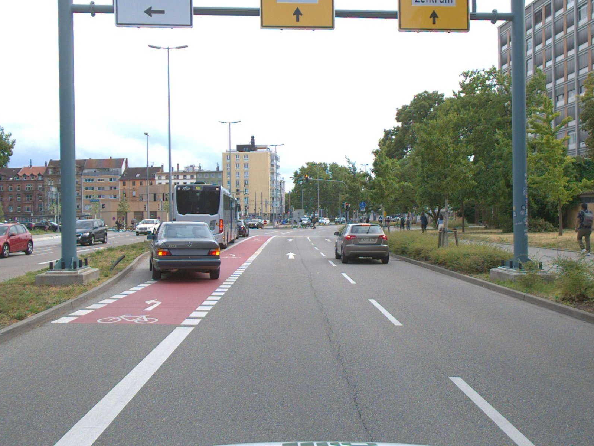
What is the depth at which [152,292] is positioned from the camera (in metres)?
12.5

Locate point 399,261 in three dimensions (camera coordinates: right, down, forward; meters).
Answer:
(3.91, 1.40, 22.93)

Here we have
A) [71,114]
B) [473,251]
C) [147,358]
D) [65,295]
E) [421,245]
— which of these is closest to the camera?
[147,358]

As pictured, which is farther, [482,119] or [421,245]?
[482,119]

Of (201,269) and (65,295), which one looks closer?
(65,295)

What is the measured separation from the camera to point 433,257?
2043 centimetres

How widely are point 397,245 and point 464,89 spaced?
22.1m

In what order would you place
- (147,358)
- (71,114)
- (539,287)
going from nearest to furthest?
1. (147,358)
2. (539,287)
3. (71,114)

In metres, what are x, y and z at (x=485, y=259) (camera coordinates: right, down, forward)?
(5.14, 0.94, 16.35)

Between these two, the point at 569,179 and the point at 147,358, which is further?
the point at 569,179

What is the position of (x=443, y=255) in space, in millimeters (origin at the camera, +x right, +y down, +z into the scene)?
(4665, 976, 19086)

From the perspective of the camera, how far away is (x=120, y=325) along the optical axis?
8.65 metres

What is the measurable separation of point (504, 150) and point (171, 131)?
72.7ft

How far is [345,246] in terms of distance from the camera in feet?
72.3

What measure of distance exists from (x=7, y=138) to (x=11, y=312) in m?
47.9

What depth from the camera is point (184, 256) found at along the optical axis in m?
14.2

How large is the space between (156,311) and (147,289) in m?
3.18

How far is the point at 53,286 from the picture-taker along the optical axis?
42.0ft

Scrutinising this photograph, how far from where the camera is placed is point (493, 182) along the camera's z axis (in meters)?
42.1

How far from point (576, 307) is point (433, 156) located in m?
11.7

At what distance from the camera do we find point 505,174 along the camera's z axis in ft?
137

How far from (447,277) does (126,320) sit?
32.2ft

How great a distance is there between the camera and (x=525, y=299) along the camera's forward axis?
11744mm
